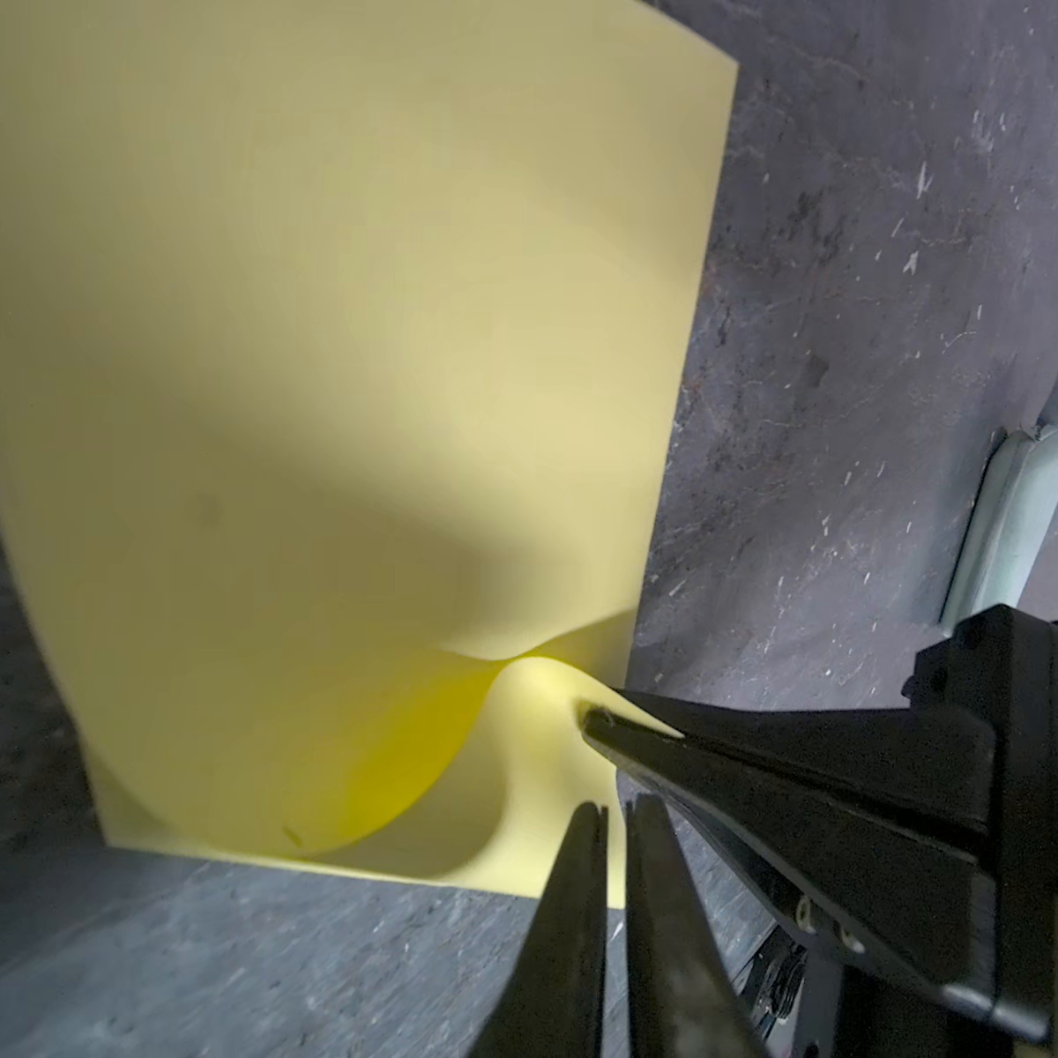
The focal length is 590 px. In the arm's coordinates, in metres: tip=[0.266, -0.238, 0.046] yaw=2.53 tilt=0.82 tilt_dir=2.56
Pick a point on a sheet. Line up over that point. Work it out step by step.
Sheet: pixel (323, 319)
Where the gripper would land: (488, 733)
Offset right in the picture ≈ -0.016 m
Offset up in the picture ≈ 0.074 m
Picture right, in the arm's axes = (cos(yaw), sin(yaw)) = (cos(2.53), sin(2.53)) = (-0.819, 0.574)
Picture up, in the arm's axes = (-sin(yaw), cos(yaw)) = (-0.574, -0.819)
Move = offset right * picture right + offset up * picture up = -0.016 * (-0.819, 0.574) + 0.074 * (-0.574, -0.819) = (-0.029, -0.070) m
Target = tip + move = (0.266, -0.238) + (-0.029, -0.070) = (0.237, -0.308) m
Distance to move = sqrt((-0.029)^2 + (-0.070)^2) = 0.076 m
Lined up already (within 0.02 m)? 0.076 >= 0.02, so no
